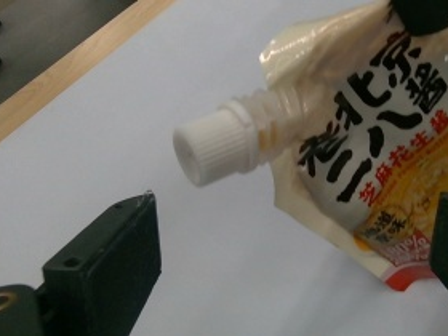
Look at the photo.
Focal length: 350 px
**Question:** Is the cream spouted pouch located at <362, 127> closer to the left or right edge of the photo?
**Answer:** right

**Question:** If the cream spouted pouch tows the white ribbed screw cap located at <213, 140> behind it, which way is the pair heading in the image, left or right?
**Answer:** right

